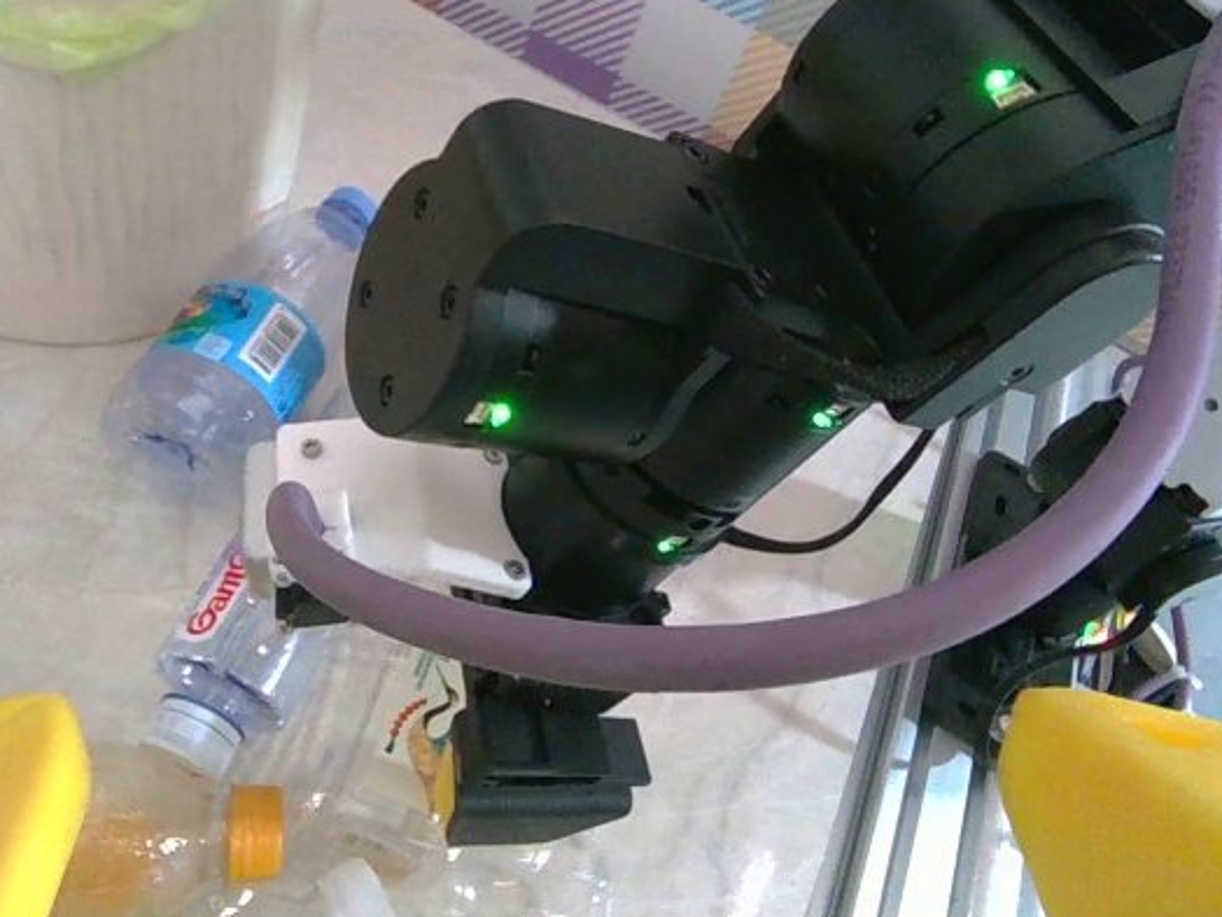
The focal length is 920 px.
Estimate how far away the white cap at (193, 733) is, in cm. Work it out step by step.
True size ≈ 3.0 cm
Edge pixels: (157, 714), (233, 755)
Size in the image = √((233 - 157)² + (755 - 714)²) = 86 px
Depth = focal length · true size / size in the image = 920 · 3.0 / 86 = 32.1 cm
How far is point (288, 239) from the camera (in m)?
0.49
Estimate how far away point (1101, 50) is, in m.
0.17
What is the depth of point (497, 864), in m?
0.36
